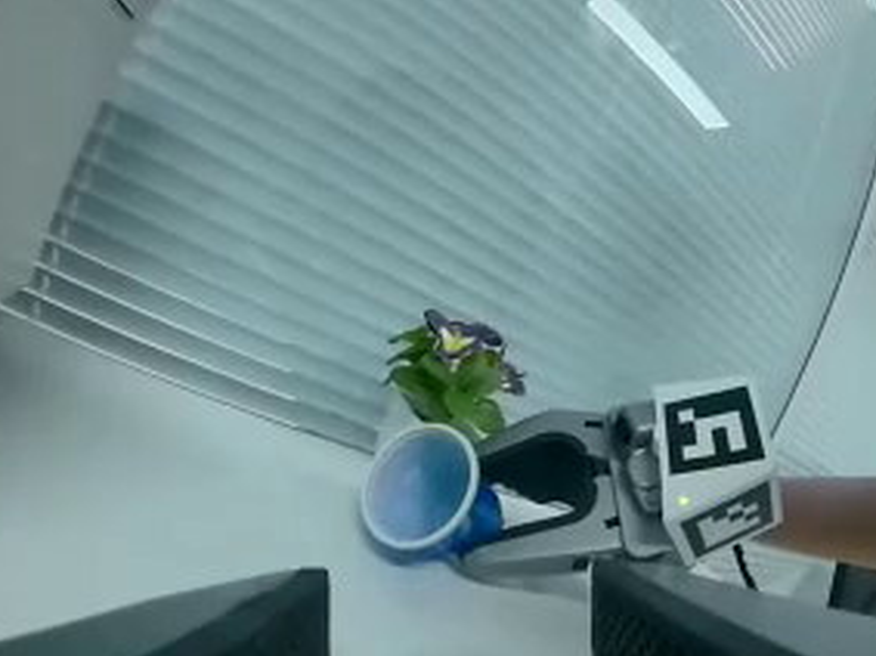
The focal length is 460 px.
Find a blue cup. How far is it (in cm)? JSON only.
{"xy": [428, 505], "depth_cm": 27.2}
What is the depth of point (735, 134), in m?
0.520
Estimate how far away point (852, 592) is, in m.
0.905
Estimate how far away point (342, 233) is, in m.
0.375
